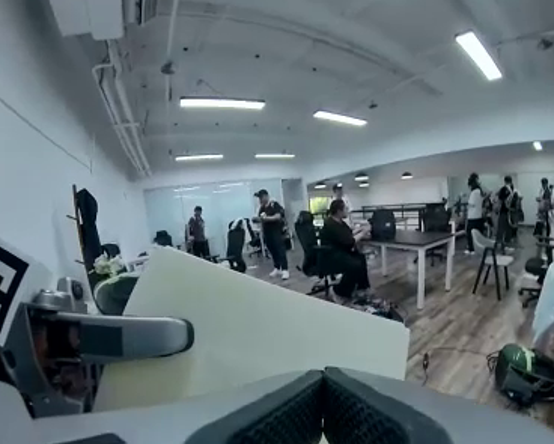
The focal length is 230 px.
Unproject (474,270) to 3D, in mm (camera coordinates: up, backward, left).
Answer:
(-700, -2747, -3160)

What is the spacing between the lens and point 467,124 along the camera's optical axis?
10.743 ft

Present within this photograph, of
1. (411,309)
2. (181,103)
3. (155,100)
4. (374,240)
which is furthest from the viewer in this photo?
(155,100)

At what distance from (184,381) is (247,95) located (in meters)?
5.179

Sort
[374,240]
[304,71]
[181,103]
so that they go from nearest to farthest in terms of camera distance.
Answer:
[374,240] < [181,103] < [304,71]

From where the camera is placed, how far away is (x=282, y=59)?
133.64 inches

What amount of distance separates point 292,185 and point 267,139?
58.61 inches

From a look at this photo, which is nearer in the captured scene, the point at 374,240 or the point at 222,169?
the point at 374,240

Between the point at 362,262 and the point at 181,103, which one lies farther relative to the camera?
the point at 181,103

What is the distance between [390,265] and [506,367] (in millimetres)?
3174

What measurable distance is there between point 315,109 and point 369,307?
15.834 ft

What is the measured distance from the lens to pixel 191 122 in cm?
543.7

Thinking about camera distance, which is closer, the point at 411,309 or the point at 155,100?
the point at 411,309

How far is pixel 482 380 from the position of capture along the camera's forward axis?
88.6 cm

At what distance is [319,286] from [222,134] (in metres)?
4.948

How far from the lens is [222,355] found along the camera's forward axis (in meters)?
0.160

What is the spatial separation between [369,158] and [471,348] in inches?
203.54

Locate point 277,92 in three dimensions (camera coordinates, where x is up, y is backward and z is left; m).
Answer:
(2.632, -4.462, 0.058)

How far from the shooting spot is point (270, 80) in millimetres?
4018

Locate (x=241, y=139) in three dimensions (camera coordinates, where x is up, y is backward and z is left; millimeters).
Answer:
(2239, -6218, 988)

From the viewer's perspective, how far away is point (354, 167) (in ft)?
19.452

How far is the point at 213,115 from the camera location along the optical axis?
522.5 centimetres

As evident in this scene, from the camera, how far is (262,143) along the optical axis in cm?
625.3
